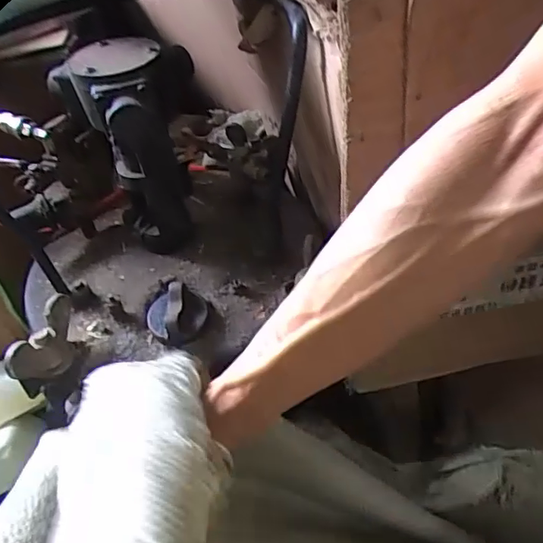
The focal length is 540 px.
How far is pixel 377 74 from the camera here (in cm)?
36.3

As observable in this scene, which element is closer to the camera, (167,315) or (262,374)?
(262,374)

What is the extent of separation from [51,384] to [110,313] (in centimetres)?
8.8

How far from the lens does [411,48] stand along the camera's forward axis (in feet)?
1.160

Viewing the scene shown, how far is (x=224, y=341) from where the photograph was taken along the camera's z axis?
0.521 meters

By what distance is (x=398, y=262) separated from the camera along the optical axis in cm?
28.0

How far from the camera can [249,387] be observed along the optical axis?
0.335 m

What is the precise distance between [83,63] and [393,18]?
0.263 metres

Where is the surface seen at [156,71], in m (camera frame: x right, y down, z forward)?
(-0.096, -0.168, 0.457)

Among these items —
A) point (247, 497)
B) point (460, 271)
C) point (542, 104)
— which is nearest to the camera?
point (542, 104)

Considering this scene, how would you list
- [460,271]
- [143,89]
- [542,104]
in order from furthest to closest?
1. [143,89]
2. [460,271]
3. [542,104]

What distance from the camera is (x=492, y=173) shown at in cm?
25.9

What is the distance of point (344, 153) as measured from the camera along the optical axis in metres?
0.400

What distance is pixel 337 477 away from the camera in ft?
1.761

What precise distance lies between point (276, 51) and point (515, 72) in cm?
34.2

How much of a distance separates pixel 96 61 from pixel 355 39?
0.773 ft

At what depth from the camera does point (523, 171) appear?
25.1 cm

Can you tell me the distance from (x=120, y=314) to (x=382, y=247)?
0.343 m

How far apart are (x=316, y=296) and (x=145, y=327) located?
10.92 inches

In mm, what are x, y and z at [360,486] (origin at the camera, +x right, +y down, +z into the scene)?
(89, 216, 545)

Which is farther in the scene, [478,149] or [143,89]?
[143,89]

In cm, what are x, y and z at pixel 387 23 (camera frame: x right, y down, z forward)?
(7.3, -15.6, 34.1)
